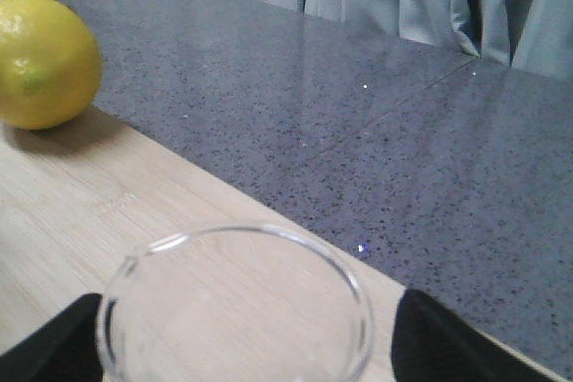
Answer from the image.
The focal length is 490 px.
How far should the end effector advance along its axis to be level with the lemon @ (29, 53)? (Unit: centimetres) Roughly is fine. 13 cm
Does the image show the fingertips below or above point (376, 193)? below
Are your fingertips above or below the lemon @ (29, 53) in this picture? below
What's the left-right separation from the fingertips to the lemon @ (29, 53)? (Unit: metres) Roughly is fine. left 0.10 m
